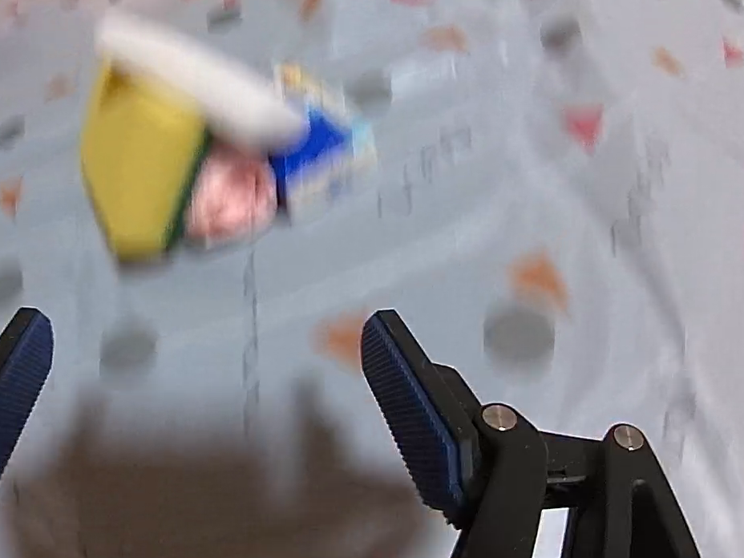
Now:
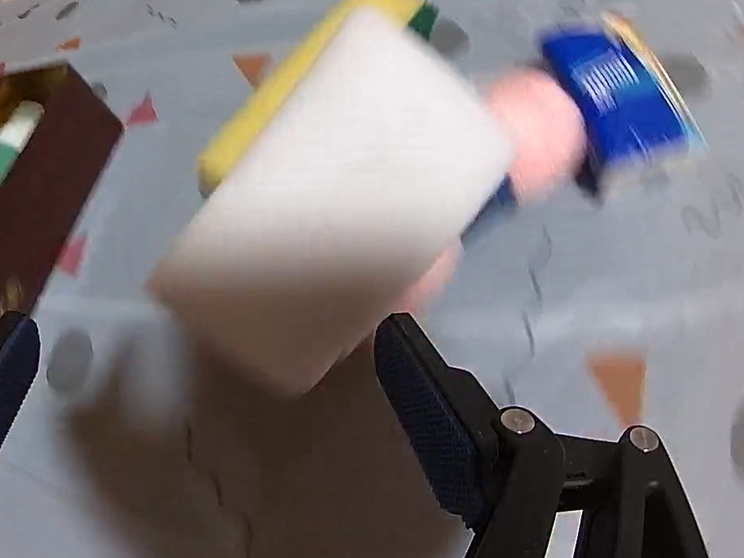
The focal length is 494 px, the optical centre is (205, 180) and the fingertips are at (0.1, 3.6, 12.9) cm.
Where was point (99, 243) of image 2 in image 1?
out of view
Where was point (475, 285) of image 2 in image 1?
[190, 313]
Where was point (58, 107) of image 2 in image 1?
out of view
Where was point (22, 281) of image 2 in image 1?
out of view
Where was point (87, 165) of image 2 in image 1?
out of view
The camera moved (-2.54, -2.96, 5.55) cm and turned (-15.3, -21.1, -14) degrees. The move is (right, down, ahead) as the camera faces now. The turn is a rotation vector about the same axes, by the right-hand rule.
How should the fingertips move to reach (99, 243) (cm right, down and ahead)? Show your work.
Same point in image 1: out of view, so can't triangulate
Depth: about 24.5 cm
Right of the camera: about -5.4 cm
Down from the camera: about 3.2 cm
From the fingertips = (right, down, depth) - fingertips = (-5.4, 3.2, 24.5) - (0.1, 3.6, 12.9) = (-5.5, -0.4, 11.6) cm
Between the fingers? no
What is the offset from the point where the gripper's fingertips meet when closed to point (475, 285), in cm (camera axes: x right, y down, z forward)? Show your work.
Same point in image 1: (190, 313)
Lens distortion: too large to triangulate
Depth: about 15.4 cm
Right of the camera: about 9.6 cm
Down from the camera: about 3.7 cm
From the fingertips = (right, down, depth) - fingertips = (9.6, 3.7, 15.4) - (0.1, 3.6, 12.9) = (9.5, 0.1, 2.5) cm
Between the fingers? no
